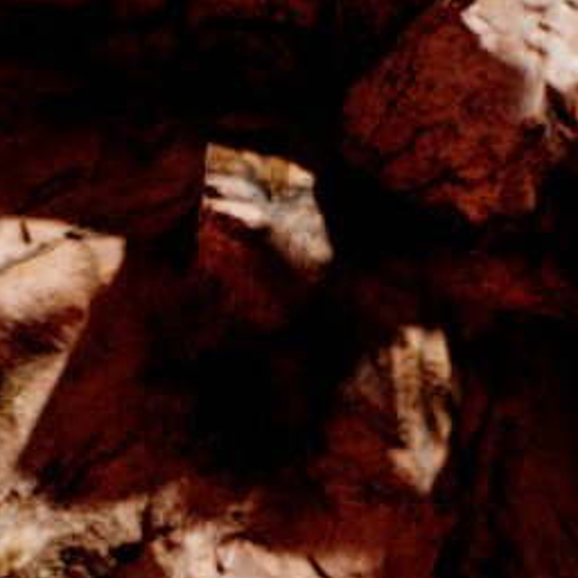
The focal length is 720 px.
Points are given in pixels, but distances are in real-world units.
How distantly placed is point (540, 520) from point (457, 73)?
8.98 metres

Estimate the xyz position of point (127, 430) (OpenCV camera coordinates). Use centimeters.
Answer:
(-338, 299, 1469)

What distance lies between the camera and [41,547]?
13.5 m

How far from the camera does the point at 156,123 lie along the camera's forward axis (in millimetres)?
18023

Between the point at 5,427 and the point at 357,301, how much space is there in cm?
754

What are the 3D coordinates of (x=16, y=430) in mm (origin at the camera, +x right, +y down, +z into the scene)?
(-5538, 2918, 14283)

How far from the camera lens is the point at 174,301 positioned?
1580 centimetres

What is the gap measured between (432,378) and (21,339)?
8.22 metres

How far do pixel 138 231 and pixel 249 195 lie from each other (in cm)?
299

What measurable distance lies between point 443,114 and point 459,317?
4.14 m

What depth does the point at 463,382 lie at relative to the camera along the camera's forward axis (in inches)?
570

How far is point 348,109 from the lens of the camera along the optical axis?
17.1 m

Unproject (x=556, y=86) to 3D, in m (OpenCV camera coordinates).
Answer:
(5.13, -3.80, 14.55)

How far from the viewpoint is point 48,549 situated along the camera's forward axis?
13.5m

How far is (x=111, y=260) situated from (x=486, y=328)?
320 inches

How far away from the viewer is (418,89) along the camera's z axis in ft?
51.1

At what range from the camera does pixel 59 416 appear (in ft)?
47.9

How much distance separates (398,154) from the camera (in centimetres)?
1583
